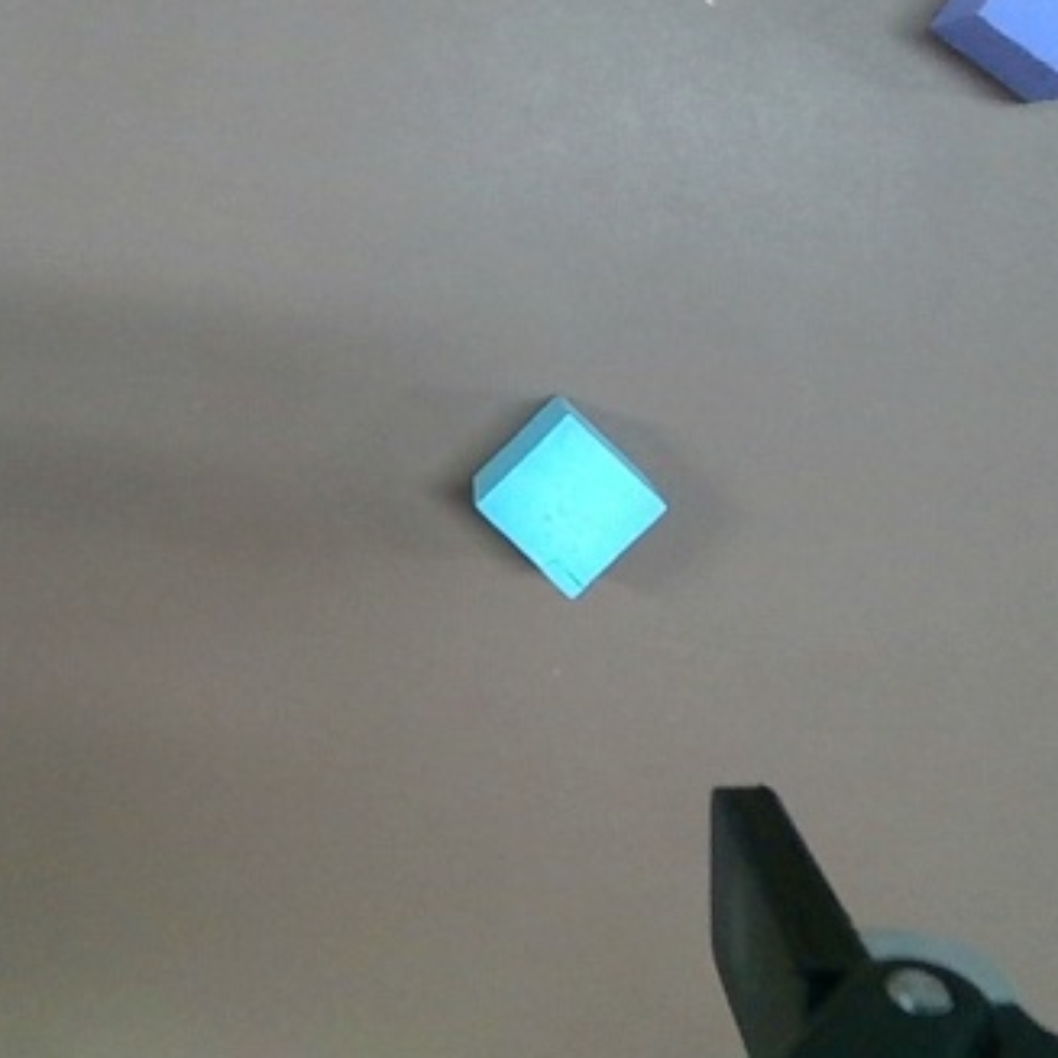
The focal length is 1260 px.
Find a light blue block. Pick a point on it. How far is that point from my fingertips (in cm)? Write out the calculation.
Where the fingertips would meet: at (345, 807), depth ≈ 16.4 cm
Light blue block: at (561, 490), depth ≈ 54.9 cm
Ahead = object depth - fingertip depth = 54.9 - 16.4 = 38.5 cm
Right of the fingertips ≈ 6.9 cm
Down from the fingertips ≈ 0.1 cm
Distance = sqrt(ahead^2 + right^2 + down^2) = sqrt(38.5^2 + 6.9^2 + 0.1^2) = 39.1 cm
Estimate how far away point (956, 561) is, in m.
0.604
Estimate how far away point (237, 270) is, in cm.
59.6
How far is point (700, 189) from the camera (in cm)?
58.5
